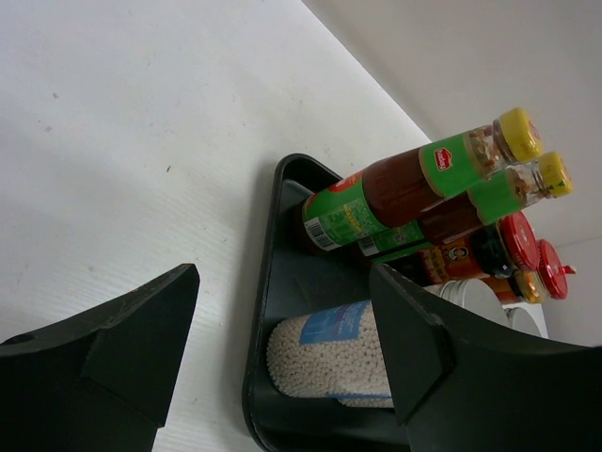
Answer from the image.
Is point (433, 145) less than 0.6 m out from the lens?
yes
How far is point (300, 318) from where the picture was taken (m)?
approximately 0.266 m
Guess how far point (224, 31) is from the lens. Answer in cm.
approximately 35.0 cm
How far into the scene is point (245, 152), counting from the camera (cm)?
approximately 31.8 cm
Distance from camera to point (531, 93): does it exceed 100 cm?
no
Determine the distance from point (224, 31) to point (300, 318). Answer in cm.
approximately 27.8 cm
